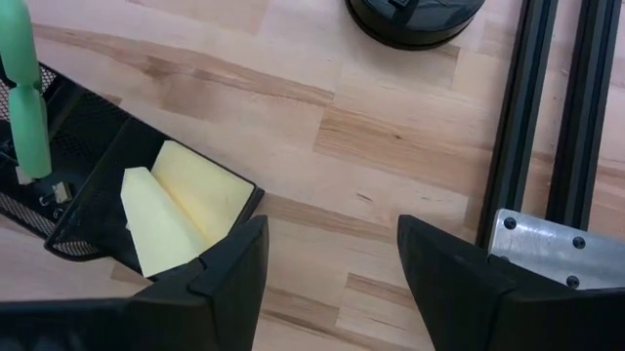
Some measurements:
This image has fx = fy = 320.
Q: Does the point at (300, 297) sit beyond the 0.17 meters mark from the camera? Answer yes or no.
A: yes
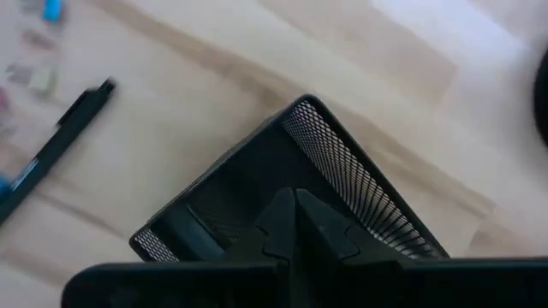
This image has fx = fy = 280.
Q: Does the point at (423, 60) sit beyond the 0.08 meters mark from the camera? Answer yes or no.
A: yes
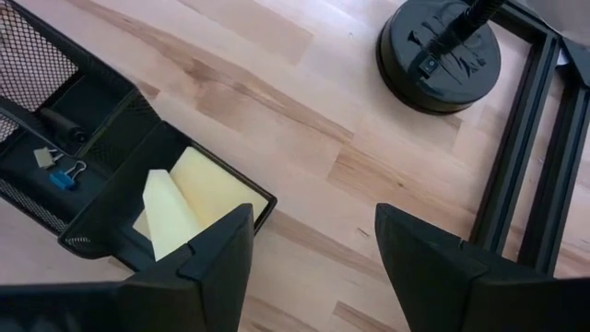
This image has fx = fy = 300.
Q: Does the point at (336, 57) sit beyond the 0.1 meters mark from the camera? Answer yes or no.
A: yes
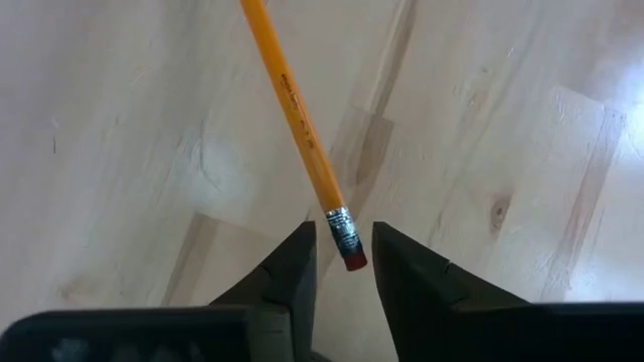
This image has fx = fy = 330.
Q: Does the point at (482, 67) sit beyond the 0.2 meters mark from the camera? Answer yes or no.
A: no
